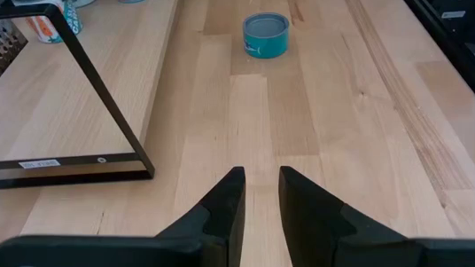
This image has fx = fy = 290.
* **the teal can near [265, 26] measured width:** 2.3 inches
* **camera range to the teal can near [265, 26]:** 15.7 inches
